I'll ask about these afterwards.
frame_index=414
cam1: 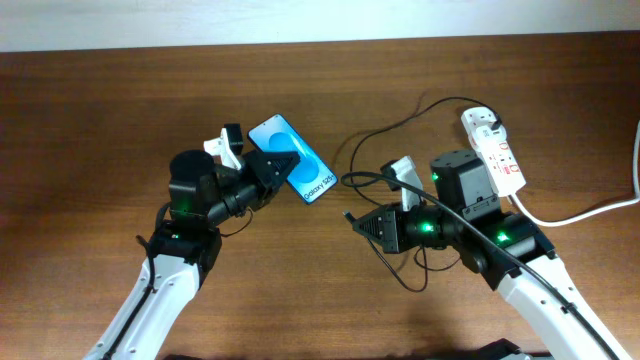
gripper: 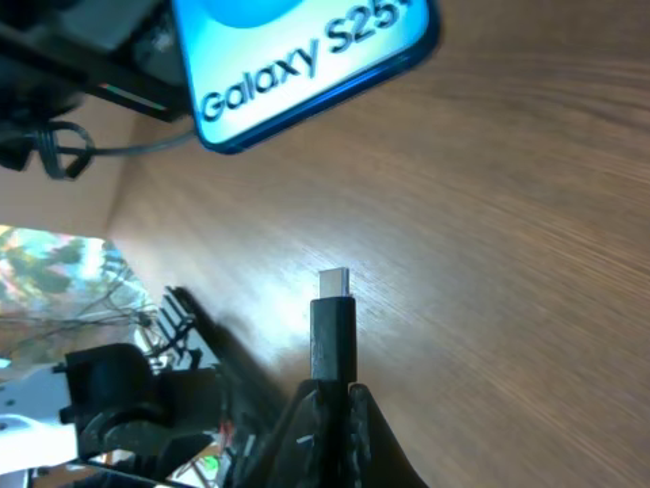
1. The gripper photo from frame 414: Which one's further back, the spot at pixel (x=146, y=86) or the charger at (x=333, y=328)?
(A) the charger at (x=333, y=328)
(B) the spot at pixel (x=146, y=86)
B
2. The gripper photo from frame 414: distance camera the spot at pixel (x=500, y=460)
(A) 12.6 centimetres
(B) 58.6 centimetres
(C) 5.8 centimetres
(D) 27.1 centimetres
D
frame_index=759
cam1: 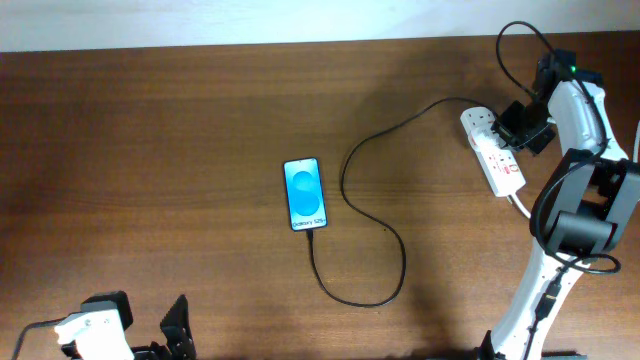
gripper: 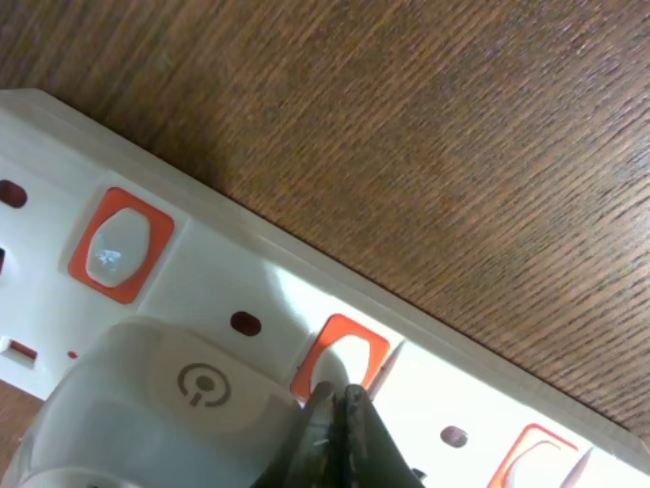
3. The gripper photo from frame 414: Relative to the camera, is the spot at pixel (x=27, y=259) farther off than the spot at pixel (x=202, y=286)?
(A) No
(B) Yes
B
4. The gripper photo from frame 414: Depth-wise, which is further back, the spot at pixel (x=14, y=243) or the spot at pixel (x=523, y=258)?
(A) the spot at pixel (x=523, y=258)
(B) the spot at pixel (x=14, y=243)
B
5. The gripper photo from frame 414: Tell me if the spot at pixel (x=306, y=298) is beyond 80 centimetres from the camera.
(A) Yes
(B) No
B
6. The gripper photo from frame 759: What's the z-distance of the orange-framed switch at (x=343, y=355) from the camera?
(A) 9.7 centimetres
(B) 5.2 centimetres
A
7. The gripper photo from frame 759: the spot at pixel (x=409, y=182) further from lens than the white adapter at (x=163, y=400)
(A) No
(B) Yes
B
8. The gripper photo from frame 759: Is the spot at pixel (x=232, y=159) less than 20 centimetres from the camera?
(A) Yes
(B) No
A
